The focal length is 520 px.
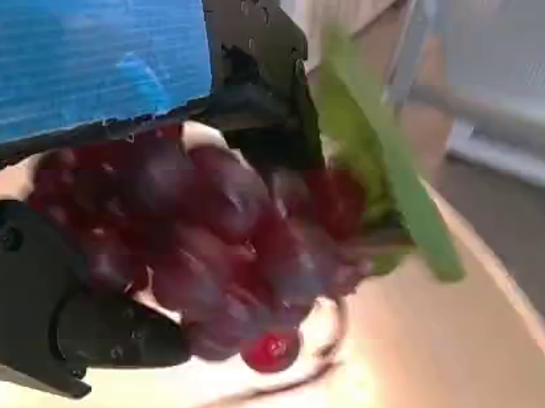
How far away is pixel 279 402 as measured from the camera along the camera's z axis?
218mm

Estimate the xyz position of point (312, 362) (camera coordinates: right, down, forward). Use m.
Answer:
(0.017, 0.071, 0.234)

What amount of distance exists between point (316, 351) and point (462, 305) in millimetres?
65

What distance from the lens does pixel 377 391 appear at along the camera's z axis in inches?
8.88

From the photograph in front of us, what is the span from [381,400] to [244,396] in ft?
0.188

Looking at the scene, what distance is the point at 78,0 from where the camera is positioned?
0.205 ft

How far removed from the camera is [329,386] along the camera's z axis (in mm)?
226

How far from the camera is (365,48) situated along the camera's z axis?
251.0 centimetres

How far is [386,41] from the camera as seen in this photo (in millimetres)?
2582

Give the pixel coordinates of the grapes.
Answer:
[207,243]

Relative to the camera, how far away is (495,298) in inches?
8.28

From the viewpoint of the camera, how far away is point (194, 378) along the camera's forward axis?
0.734 ft

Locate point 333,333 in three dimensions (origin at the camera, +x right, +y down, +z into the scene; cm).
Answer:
(2.8, 6.0, 24.5)
